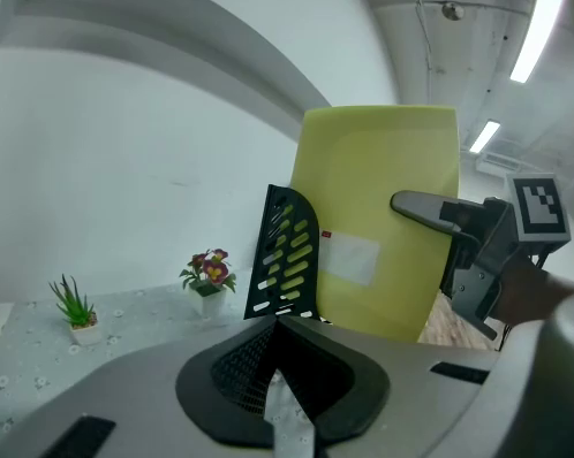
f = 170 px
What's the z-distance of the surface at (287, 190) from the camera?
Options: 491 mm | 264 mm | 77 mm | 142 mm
264 mm
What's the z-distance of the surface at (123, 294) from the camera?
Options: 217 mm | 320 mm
320 mm
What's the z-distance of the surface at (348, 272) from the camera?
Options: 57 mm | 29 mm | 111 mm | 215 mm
215 mm
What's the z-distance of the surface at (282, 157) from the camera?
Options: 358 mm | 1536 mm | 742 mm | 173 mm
742 mm
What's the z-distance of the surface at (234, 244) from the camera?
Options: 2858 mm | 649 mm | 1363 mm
649 mm
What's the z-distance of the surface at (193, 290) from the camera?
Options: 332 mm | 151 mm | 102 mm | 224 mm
332 mm
